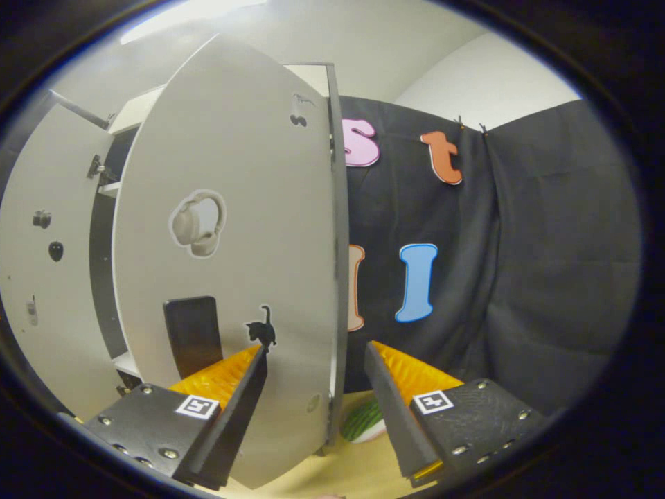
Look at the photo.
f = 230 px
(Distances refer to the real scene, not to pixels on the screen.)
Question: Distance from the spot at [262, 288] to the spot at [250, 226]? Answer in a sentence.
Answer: The vector from the spot at [250, 226] to the spot at [262, 288] has a length of 6.2 cm.

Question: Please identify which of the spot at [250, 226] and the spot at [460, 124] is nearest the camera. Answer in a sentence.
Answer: Of the spot at [250, 226] and the spot at [460, 124], the shallower in depth is the spot at [250, 226].

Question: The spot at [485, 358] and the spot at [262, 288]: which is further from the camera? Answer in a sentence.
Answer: Seen from the camera, of the spot at [485, 358] and the spot at [262, 288] the further one is the spot at [485, 358].

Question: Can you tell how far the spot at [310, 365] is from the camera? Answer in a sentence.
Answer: The image puts the spot at [310, 365] at a depth of 23.8 cm.

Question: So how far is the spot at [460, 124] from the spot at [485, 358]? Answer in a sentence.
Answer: The real-world distance between the spot at [460, 124] and the spot at [485, 358] is approximately 127.1 cm.

